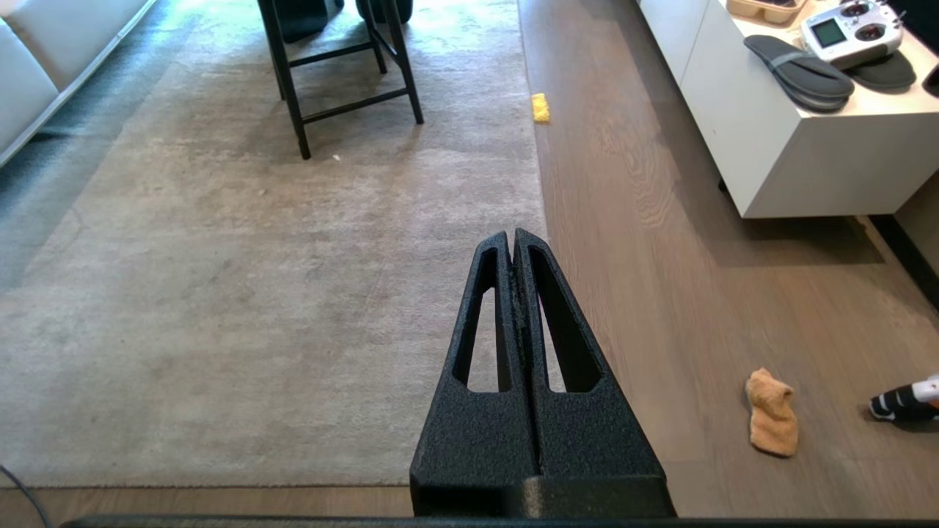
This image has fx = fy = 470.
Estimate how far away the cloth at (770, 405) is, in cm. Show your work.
True size ≈ 16.9 cm
Opposite edges: (767, 370), (776, 455)
Size in the image = √((776 − 767)² + (455 − 370)²) = 85 px
Distance from the camera = focal length × true size / size in the image = 470 × 16.9 / 85 = 93.4 cm
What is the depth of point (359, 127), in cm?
161.9
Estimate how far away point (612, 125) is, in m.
1.59
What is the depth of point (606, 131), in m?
1.57
